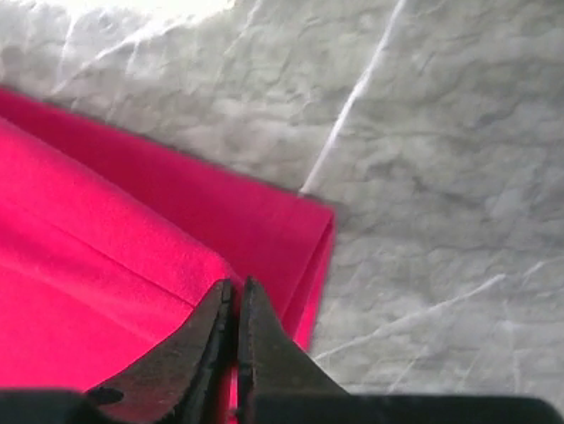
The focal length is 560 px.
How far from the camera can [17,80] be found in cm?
21.3

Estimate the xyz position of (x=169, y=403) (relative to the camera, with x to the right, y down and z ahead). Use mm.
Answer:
(-14, 24, 70)

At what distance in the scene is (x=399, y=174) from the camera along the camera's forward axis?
212mm

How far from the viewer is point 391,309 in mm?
227

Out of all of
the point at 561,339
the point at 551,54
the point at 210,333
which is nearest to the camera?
the point at 210,333

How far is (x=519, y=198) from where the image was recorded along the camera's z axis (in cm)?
21.1

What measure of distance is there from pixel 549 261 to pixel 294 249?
9.7 cm

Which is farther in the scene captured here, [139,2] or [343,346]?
[343,346]

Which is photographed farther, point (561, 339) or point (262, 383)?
point (561, 339)

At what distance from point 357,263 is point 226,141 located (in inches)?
2.76

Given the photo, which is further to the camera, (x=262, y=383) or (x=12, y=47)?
(x=12, y=47)

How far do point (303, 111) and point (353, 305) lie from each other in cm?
8.0

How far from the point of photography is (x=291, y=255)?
0.217 metres

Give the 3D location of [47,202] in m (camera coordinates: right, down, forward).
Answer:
(-0.090, -0.003, 0.210)

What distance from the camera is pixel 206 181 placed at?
0.706 feet

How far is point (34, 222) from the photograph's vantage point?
216mm

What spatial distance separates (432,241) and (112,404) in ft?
0.553

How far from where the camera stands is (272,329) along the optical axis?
108 mm

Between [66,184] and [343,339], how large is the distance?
127 mm

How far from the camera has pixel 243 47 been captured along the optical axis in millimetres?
203

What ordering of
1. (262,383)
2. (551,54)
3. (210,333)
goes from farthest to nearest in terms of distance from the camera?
(551,54) → (210,333) → (262,383)

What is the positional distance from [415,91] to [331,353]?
0.111 m

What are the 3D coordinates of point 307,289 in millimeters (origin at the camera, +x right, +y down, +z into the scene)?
(10, 31, 221)
